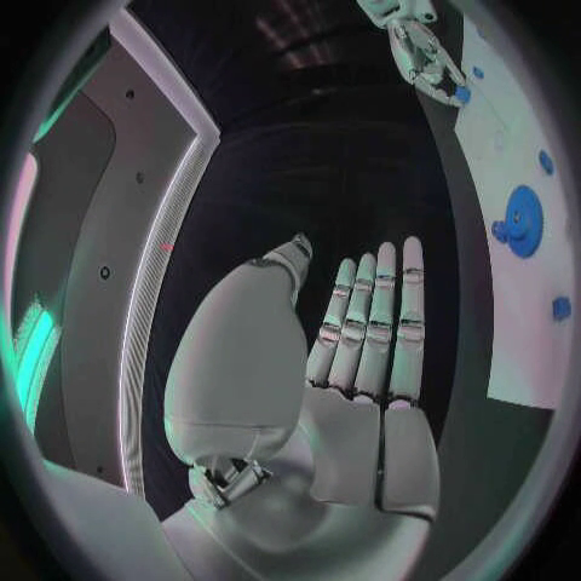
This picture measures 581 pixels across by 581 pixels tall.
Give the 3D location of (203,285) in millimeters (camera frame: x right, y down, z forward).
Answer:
(-466, -19, 788)

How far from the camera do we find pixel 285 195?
0.718m

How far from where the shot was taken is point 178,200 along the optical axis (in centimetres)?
101.2

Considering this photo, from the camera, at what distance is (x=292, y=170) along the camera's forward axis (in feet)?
2.464

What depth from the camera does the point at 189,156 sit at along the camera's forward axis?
104.1 centimetres

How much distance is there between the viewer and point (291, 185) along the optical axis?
721mm

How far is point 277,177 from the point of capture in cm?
77.3

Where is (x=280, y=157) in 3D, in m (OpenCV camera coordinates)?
(-0.072, -0.595, 0.815)

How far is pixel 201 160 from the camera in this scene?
43.98 inches

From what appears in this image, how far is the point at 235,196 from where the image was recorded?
2.814 feet

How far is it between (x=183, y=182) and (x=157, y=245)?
0.451 m

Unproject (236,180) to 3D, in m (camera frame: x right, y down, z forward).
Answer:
(-0.350, -0.542, 0.905)

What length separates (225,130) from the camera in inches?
49.39
